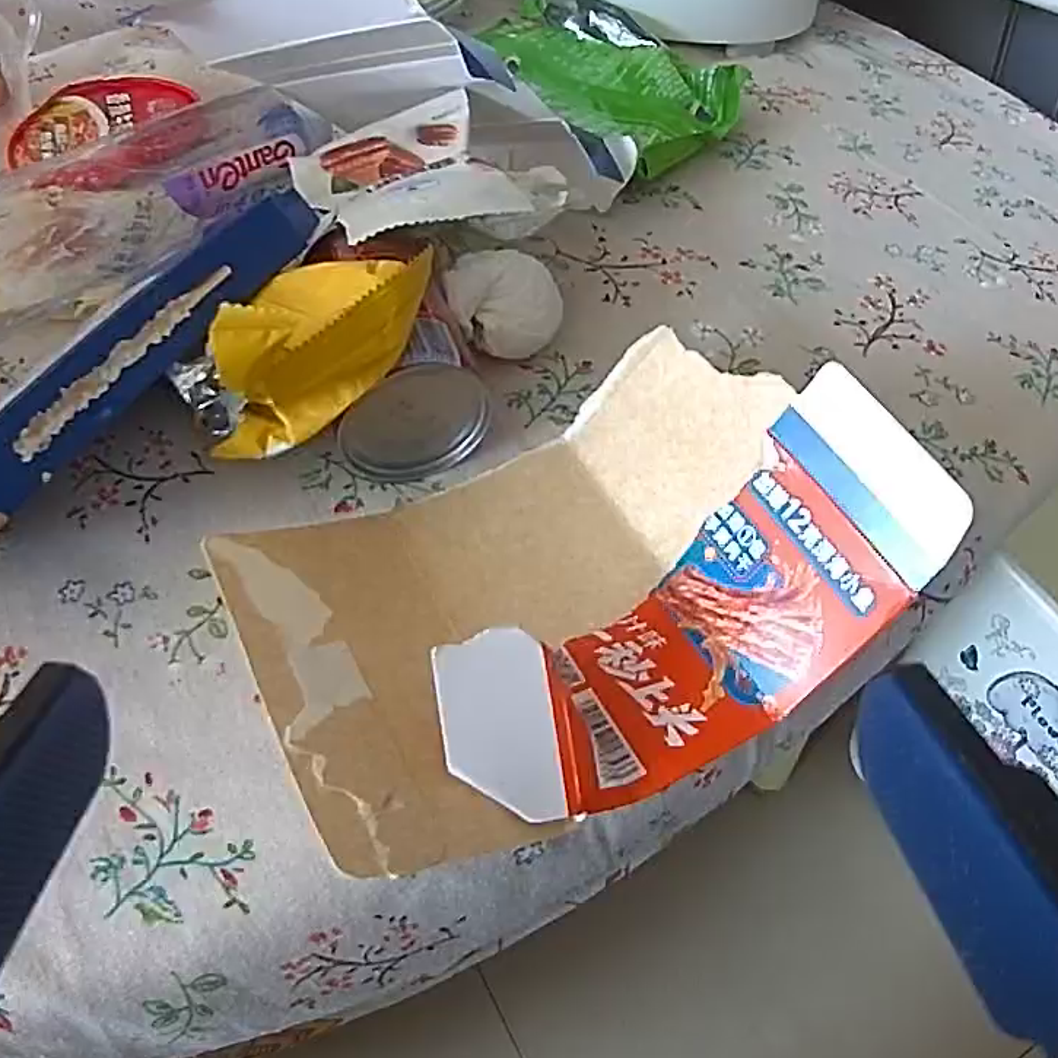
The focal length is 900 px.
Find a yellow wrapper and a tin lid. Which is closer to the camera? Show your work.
Yellow wrapper: pixel (352, 308), depth ≈ 25.6 cm
Tin lid: pixel (416, 421), depth ≈ 29.2 cm
Comparison: 25.6 < 29.2
Answer: yellow wrapper
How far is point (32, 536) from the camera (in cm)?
28.6
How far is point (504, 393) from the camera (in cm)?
33.5
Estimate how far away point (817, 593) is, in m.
0.24
